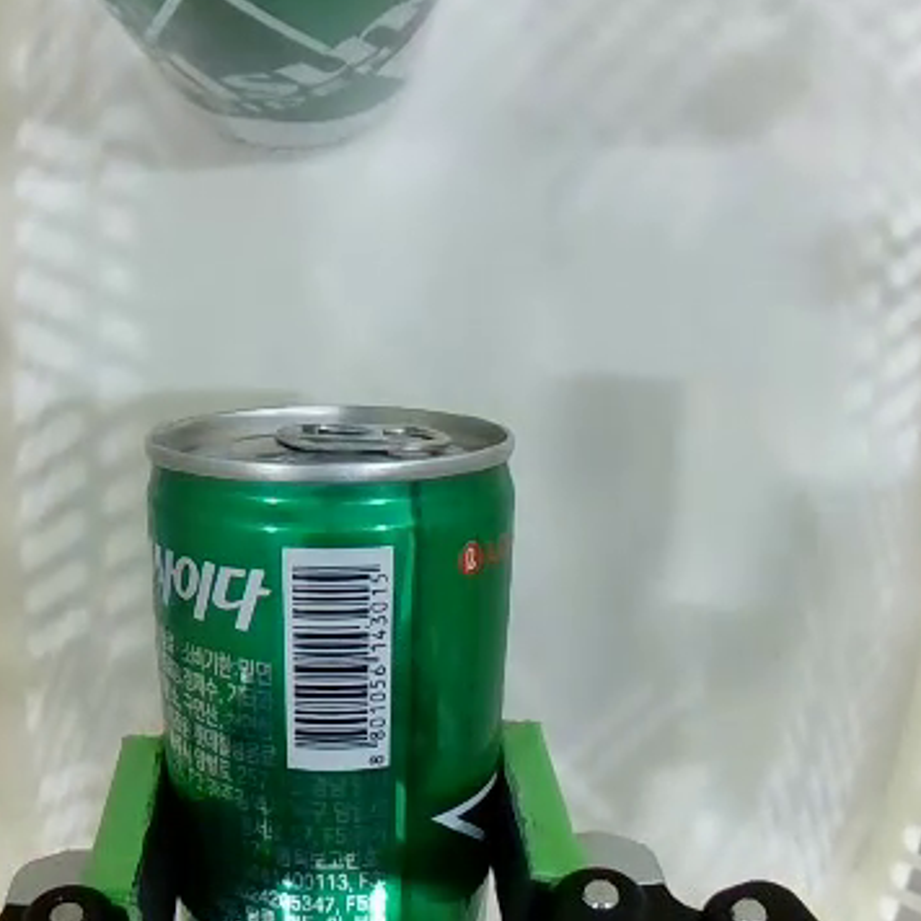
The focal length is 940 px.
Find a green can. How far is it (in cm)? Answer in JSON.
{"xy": [329, 539], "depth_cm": 11.1}
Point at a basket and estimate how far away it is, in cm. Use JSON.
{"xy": [761, 195], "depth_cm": 18.4}
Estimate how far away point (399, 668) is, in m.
0.116
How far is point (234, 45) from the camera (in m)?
0.096
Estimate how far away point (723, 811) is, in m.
0.219
